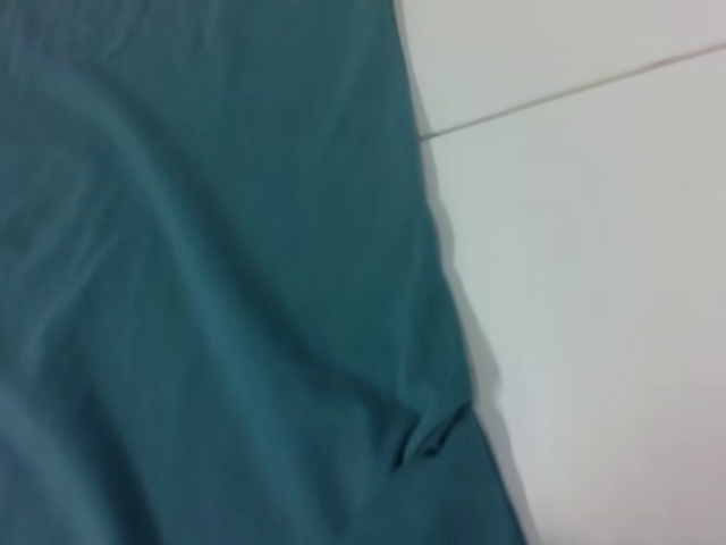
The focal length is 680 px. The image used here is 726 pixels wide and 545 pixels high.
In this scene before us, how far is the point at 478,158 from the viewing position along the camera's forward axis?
0.282m

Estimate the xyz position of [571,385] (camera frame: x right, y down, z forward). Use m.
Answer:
(0.065, 0.035, 0.223)

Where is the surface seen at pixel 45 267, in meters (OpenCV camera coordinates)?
(-0.155, -0.004, 0.331)

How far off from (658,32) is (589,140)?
6.0 cm

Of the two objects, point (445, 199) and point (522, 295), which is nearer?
point (522, 295)

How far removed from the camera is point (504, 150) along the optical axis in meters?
0.279

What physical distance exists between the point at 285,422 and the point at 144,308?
94mm

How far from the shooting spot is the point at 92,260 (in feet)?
1.063

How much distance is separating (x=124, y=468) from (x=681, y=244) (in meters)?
0.214

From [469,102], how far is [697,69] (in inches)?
3.51

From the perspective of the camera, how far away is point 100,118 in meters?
0.379

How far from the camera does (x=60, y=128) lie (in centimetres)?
38.7

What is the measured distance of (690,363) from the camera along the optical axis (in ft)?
0.704

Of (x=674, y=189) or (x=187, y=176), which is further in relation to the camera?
(x=187, y=176)

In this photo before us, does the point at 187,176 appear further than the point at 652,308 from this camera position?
Yes

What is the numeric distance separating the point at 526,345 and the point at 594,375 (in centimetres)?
2.4

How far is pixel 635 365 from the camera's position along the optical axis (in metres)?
0.220

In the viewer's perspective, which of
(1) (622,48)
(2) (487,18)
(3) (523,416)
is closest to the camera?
(3) (523,416)

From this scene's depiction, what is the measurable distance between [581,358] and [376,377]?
70mm

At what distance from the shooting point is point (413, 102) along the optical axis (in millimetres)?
310

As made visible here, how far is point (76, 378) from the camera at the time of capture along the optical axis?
0.287m

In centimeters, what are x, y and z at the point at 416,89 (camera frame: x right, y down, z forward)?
(2.1, -8.5, 31.4)

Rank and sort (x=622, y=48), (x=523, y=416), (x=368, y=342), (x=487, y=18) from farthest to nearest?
(x=487, y=18) → (x=622, y=48) → (x=368, y=342) → (x=523, y=416)
